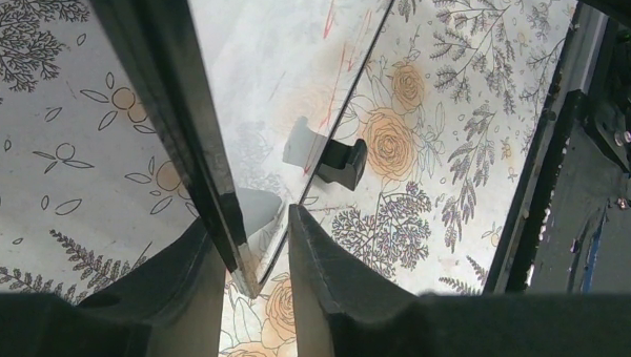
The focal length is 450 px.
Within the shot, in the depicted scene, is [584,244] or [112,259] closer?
[112,259]

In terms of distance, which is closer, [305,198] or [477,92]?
[305,198]

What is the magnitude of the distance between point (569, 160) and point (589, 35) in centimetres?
13.2

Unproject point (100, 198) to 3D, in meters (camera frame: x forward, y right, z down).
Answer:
(0.166, -0.083, 0.008)

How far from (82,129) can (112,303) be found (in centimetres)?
11.9

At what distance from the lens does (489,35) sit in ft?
1.09

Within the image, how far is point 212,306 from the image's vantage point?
100 mm

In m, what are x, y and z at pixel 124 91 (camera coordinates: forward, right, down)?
(0.175, -0.078, -0.035)

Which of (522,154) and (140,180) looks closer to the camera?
(140,180)

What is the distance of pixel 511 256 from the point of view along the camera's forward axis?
31.4 centimetres

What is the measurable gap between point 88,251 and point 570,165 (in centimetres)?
34.8

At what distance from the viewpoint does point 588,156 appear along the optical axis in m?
0.38

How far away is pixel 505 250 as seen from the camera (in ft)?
1.02

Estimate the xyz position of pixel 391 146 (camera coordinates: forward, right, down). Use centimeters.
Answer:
(26.0, 4.2, -1.8)

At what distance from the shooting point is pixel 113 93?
17.3cm

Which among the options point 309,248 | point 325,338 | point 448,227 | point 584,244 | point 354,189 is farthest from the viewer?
point 584,244

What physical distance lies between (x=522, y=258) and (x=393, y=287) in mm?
267

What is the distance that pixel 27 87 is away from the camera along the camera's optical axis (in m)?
0.15

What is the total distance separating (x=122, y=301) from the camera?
2.70 inches

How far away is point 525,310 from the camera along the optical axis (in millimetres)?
35

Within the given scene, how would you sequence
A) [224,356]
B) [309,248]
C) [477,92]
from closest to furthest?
[309,248] < [224,356] < [477,92]

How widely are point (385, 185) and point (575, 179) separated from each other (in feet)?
0.65

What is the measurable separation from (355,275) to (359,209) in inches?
5.98
